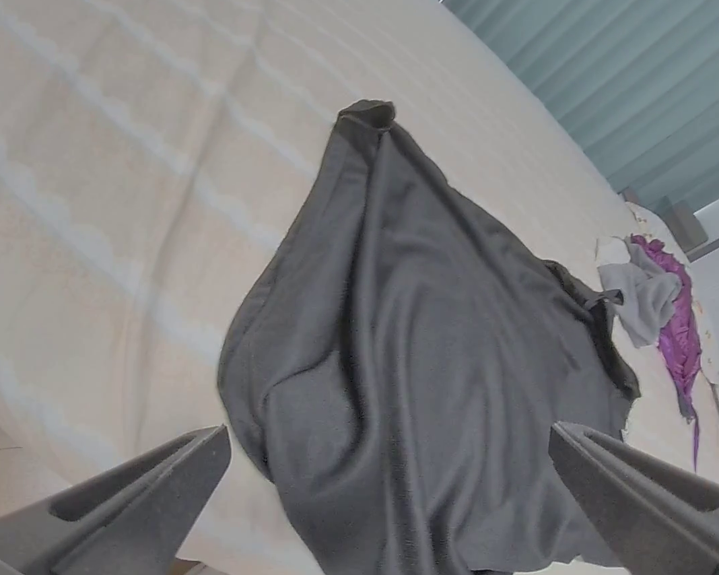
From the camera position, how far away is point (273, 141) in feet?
0.82

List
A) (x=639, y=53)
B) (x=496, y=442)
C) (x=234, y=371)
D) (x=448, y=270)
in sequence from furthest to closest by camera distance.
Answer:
(x=639, y=53), (x=448, y=270), (x=496, y=442), (x=234, y=371)

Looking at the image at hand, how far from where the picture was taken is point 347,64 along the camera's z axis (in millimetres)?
364

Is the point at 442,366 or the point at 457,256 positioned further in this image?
the point at 457,256

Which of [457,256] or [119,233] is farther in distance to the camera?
[457,256]

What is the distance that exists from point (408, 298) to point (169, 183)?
0.17 meters

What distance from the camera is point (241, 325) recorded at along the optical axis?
17.9cm

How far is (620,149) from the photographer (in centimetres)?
134.5

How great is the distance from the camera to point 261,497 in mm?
151

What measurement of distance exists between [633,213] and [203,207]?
165.6 cm

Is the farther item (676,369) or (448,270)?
(676,369)

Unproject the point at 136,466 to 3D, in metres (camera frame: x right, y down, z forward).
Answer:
(-0.054, 0.043, 0.072)

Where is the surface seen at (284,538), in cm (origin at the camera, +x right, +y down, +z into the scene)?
(-3.8, 12.3, 15.0)

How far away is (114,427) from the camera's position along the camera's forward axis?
0.428 feet

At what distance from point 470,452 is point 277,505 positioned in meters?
0.13

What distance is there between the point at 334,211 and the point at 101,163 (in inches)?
5.87

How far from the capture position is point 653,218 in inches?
45.00

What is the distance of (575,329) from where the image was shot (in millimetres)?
382

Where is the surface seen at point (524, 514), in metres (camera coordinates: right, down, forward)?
(0.116, 0.168, 0.213)

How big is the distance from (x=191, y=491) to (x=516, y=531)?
0.23 meters

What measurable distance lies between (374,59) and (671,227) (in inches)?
72.61

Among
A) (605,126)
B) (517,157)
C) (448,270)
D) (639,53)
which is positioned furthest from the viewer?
(605,126)

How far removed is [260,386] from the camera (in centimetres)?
15.0
